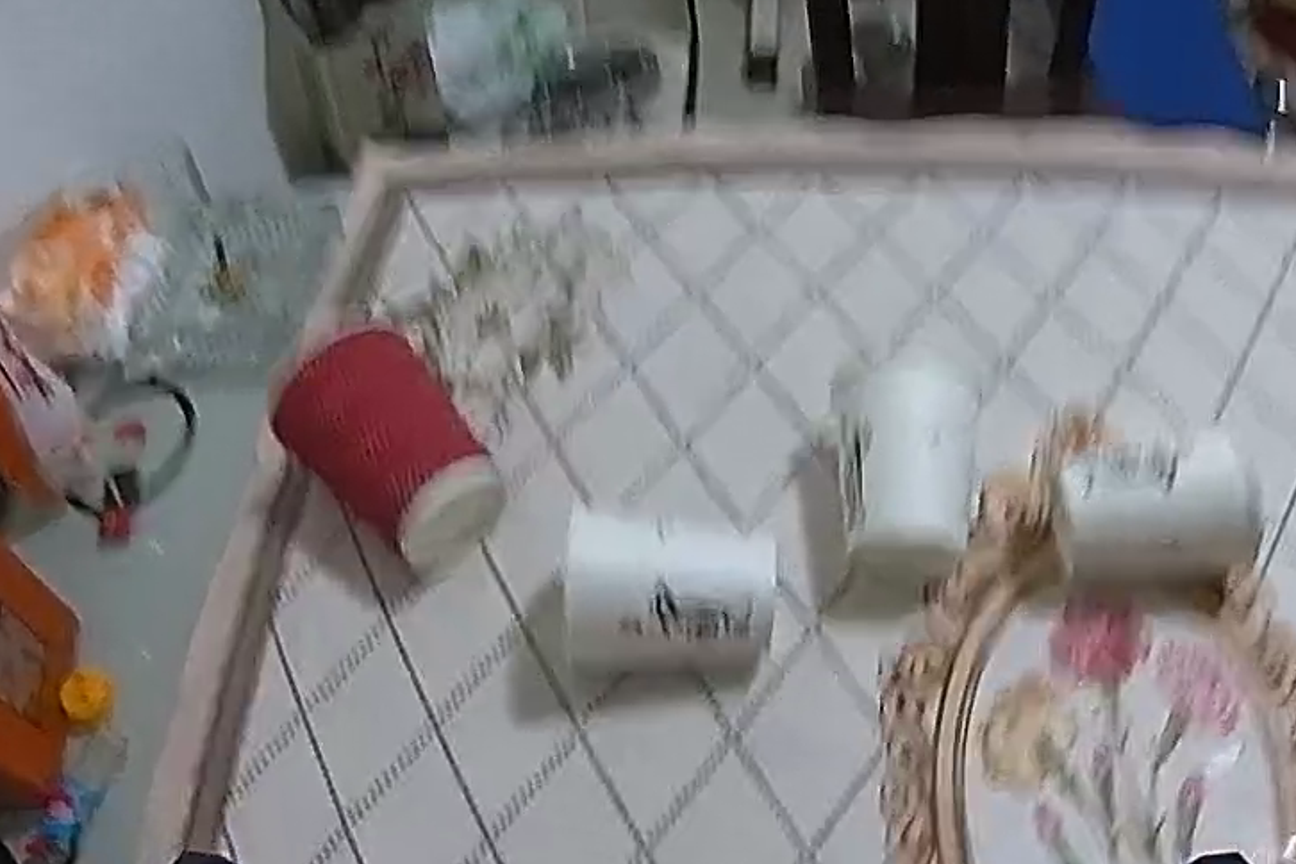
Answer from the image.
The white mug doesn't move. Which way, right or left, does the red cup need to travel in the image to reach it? right
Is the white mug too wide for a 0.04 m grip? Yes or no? yes
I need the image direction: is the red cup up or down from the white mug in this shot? up
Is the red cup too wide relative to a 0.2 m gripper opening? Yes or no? no
